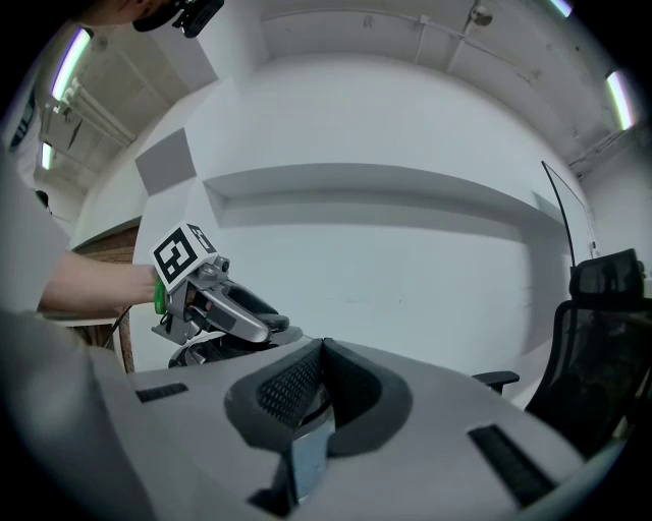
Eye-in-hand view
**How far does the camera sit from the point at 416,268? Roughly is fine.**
21 inches.

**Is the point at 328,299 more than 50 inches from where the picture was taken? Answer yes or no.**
No.

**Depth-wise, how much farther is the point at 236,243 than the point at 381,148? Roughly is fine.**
6 inches.

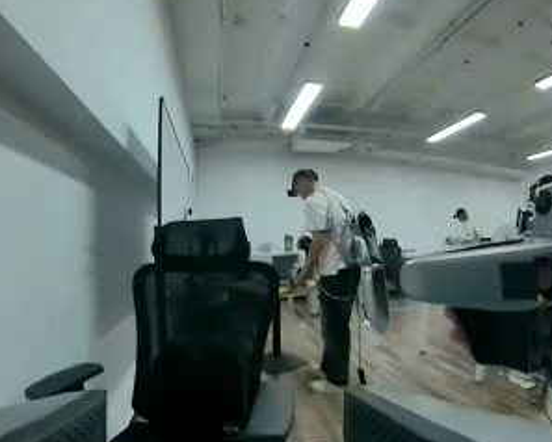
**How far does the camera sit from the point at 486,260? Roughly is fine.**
5 inches.

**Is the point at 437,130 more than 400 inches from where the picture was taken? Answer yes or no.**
No.

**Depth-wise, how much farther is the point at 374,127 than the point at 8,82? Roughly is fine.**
173 inches.

